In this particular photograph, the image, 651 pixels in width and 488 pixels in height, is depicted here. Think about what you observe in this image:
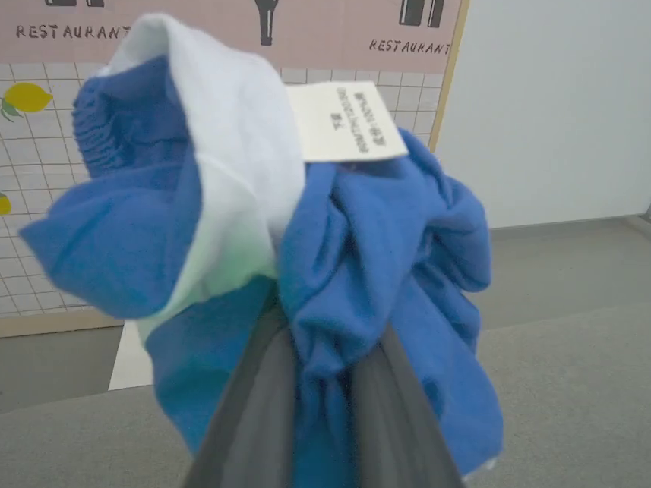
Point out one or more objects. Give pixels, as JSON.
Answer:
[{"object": "gathered waistband", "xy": [115, 127]}, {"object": "white label", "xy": [347, 124]}]

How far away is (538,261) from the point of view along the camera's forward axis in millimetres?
1293

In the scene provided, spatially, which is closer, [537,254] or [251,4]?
[251,4]

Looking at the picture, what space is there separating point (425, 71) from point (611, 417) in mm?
635

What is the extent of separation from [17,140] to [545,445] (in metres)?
0.86

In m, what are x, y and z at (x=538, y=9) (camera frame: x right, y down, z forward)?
(0.532, -0.586, 0.896)

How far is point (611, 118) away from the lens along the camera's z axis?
1.17 m

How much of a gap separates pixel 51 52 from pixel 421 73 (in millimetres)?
658

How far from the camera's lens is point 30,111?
0.57 m

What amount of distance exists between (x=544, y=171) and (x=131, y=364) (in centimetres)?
128.3

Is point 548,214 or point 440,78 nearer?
point 440,78

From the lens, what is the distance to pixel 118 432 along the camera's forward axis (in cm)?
35.3

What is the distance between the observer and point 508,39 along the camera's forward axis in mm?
921

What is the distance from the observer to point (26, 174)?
62.7cm

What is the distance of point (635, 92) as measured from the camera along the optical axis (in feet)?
3.73

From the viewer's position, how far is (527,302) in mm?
1122

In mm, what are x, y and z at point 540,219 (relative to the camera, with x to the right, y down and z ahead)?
(763, -90, 1343)
